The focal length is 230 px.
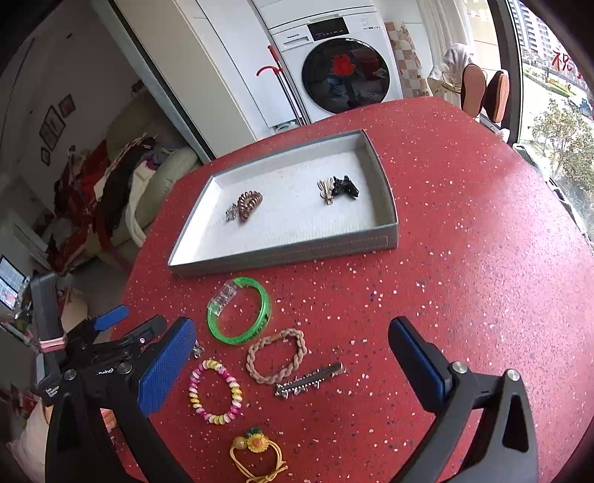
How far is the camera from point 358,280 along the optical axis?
8.19 inches

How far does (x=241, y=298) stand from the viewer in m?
0.248

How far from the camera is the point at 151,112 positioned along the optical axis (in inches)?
44.37

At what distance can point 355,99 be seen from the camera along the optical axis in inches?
40.92

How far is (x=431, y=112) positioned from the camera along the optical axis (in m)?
0.336

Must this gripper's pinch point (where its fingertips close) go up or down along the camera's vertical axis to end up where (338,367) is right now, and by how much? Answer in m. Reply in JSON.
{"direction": "down", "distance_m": 0.052}

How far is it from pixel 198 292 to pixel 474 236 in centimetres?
33.3

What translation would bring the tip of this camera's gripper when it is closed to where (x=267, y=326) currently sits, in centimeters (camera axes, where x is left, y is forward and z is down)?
(2.4, 8.6, 3.5)

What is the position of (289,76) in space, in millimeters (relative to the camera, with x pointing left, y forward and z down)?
(7, 971, -961)

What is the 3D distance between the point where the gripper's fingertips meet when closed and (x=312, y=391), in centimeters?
8.6

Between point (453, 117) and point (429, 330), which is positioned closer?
point (429, 330)

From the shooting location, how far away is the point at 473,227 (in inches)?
7.22

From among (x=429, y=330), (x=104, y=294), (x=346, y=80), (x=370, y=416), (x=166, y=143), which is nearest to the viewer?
(x=370, y=416)

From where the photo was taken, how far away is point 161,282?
331 millimetres

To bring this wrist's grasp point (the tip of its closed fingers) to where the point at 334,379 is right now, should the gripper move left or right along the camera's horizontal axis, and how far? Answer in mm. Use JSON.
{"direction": "right", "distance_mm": 34}

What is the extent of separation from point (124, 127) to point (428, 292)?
76.43 inches

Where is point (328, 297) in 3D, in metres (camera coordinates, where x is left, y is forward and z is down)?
(-0.036, 0.210, 0.041)

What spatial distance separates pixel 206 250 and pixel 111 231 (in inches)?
44.77

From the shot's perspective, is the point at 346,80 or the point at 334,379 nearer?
the point at 334,379

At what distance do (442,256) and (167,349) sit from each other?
0.742 ft

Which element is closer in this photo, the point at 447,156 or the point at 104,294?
the point at 447,156

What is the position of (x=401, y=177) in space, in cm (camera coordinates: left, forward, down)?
(-14.5, 26.4, -9.9)

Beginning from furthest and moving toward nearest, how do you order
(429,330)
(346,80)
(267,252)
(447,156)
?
(346,80) → (447,156) → (267,252) → (429,330)

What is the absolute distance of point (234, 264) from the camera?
25.7 cm

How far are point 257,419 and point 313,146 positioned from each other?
37.1 centimetres

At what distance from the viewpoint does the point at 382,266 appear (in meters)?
0.206

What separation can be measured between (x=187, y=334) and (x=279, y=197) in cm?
26.1
